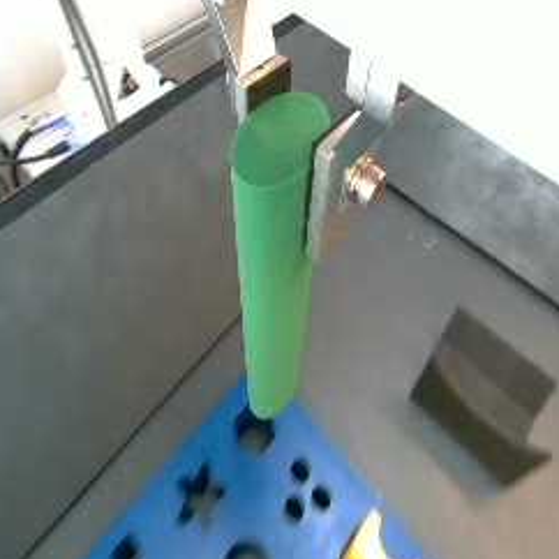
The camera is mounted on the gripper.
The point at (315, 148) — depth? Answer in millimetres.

117 mm

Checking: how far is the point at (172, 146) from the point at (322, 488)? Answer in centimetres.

32.7 cm

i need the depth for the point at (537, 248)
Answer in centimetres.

51.5 cm

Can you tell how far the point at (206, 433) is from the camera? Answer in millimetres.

362 mm

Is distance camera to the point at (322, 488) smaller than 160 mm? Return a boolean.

false

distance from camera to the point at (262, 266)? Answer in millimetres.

141 mm

